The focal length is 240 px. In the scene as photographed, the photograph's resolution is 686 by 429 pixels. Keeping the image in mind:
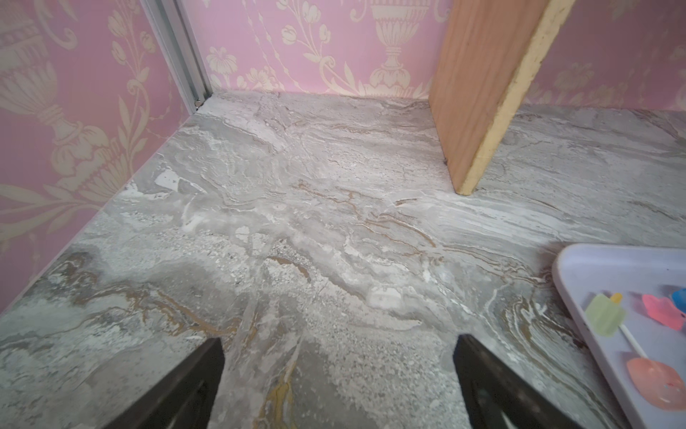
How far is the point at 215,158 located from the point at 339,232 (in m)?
0.167

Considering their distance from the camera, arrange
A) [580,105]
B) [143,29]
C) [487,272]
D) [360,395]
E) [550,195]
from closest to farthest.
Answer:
[360,395] < [487,272] < [550,195] < [143,29] < [580,105]

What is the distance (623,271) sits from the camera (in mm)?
177

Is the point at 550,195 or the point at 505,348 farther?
the point at 550,195

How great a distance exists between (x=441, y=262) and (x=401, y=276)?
0.115ft

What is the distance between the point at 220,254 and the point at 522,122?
39.7 cm

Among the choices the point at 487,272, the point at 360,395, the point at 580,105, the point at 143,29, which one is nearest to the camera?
the point at 360,395

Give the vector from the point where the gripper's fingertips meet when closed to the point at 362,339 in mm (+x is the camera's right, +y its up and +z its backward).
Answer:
(13, -24, -54)

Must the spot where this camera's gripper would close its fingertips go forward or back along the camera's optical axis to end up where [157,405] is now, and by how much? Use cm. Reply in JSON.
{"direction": "back", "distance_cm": 3.2}

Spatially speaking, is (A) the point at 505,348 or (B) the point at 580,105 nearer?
(A) the point at 505,348

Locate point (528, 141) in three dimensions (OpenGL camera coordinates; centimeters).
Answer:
(23.2, 8.0, -29.6)

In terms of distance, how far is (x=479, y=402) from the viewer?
0.082 m

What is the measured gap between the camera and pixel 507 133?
30.7 centimetres

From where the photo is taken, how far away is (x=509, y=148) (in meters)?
0.285

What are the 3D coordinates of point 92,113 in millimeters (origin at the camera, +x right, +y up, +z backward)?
(-273, 100, -263)

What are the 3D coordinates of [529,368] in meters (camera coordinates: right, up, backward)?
(0.110, -0.086, -0.140)

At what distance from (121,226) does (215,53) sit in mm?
312

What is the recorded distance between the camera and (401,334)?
15.1cm

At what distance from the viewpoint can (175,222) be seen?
8.16 inches

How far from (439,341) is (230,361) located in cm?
12.6

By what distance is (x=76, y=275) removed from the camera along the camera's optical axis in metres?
0.175

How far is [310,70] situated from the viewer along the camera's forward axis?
0.394 metres

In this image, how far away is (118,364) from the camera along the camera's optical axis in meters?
0.139

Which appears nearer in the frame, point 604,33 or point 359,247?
point 359,247

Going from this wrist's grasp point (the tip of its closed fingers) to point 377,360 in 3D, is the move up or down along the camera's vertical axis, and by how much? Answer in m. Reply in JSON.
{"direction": "down", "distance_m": 0.032}

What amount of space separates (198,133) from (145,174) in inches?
3.08

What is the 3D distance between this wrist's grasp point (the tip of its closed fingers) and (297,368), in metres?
0.062
